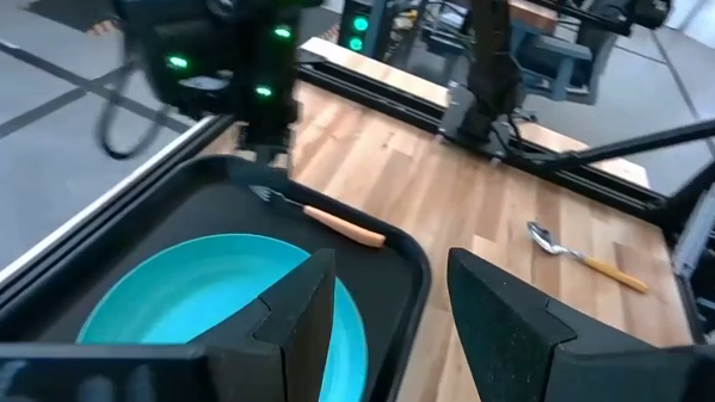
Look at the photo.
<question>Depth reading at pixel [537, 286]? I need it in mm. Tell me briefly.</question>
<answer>Estimated at 524 mm.</answer>
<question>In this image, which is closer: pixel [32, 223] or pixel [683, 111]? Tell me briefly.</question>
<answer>Pixel [32, 223] is the nearer one.</answer>
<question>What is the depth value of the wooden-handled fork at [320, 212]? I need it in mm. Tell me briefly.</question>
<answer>515 mm from the camera.</answer>
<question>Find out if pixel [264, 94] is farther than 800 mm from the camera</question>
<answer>No.</answer>
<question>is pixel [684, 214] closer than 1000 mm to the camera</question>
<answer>Yes.</answer>
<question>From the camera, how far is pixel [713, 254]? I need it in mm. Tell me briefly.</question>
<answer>About 667 mm from the camera.</answer>
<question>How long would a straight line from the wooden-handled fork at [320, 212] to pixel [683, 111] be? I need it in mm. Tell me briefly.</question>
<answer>My estimate is 4013 mm.</answer>
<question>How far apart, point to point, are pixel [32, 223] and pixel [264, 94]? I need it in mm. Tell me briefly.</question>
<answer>The distance is about 1442 mm.</answer>
